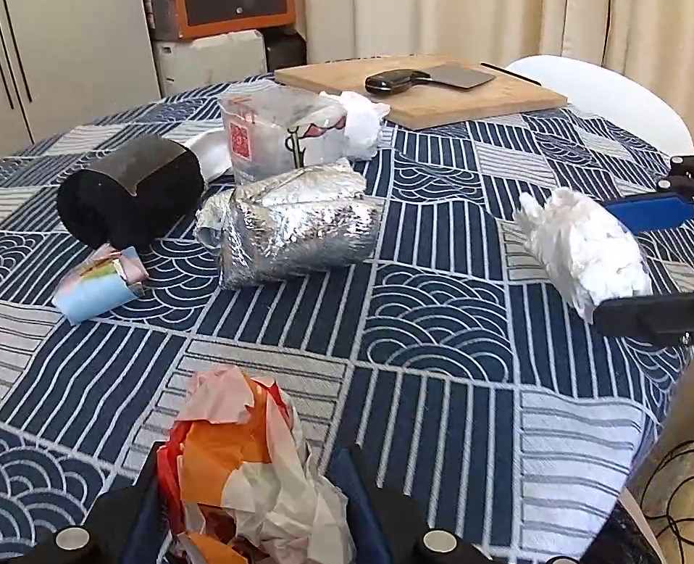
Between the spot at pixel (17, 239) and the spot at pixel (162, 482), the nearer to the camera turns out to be the spot at pixel (162, 482).
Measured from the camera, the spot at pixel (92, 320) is 20.4 cm away.
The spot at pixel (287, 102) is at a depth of 24.9 cm.
